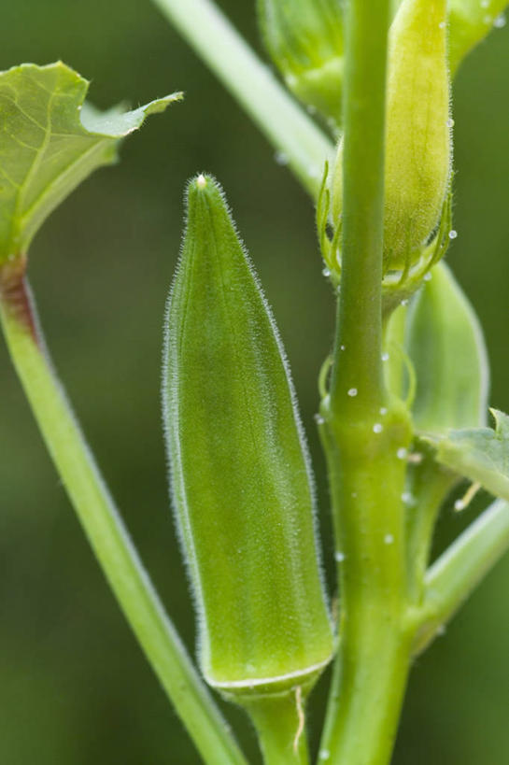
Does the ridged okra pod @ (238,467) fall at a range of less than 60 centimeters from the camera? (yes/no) Yes
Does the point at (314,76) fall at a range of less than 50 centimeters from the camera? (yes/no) Yes
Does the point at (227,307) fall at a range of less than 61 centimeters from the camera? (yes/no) Yes
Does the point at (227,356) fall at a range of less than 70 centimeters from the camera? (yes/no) Yes
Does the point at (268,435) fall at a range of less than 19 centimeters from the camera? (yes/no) No
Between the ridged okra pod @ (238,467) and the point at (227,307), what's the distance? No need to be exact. 0.03 meters
